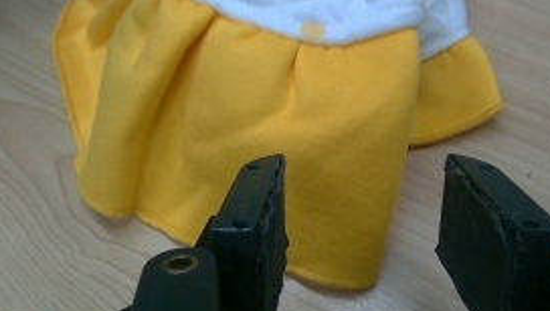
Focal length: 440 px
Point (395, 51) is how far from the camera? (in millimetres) Roughly 132 millimetres from the viewpoint.
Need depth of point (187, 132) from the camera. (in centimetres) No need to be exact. I'd estimate 13 centimetres.
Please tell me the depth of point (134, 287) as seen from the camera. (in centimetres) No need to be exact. About 14 centimetres from the camera.
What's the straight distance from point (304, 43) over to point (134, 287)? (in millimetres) Roughly 94 millimetres in a straight line.
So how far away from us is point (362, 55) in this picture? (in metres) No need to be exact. Around 0.13 metres.
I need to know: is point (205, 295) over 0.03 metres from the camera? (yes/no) yes
